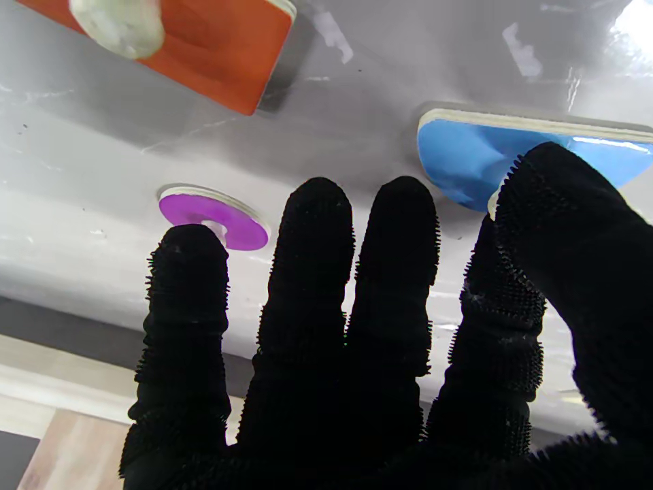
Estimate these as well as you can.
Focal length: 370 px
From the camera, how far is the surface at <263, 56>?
7.5cm
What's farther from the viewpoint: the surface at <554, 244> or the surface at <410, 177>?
The surface at <410, 177>
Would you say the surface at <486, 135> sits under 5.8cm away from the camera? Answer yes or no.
No
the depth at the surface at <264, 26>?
6.9cm
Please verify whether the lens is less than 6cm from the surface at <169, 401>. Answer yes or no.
No
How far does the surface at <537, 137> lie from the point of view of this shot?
8.1cm
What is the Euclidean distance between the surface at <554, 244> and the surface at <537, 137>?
3.2cm
